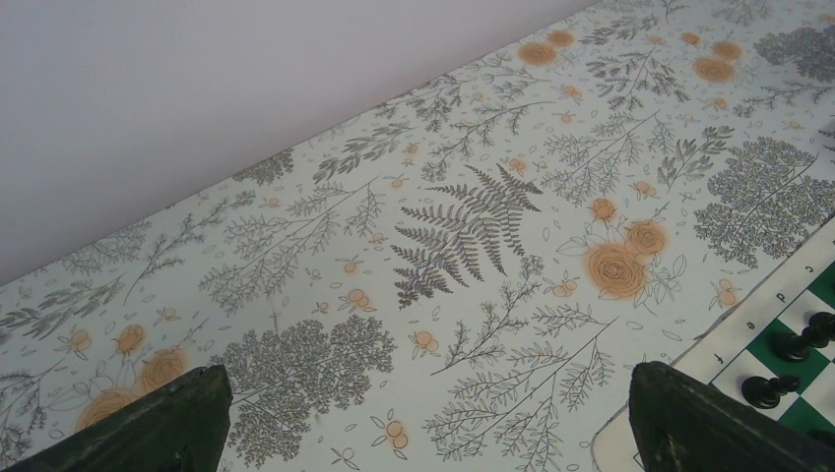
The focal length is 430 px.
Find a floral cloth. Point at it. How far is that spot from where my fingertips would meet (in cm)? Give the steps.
Where the fingertips would meet: at (427, 388), depth: about 9.5 cm
Floral cloth: at (430, 277), depth: about 32.1 cm
Forward = object depth - fingertip depth = 32.1 - 9.5 = 22.6 cm
Right of the fingertips: about 0.7 cm
Down from the fingertips: about -0.2 cm
Straight-line distance = sqrt(forward^2 + right^2 + down^2) = sqrt(22.6^2 + 0.7^2 + (-0.2)^2) = 22.6 cm
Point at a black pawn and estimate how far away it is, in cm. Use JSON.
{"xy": [763, 390], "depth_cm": 26.0}
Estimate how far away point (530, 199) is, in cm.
35.7
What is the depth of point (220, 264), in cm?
33.4
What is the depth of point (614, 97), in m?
0.420
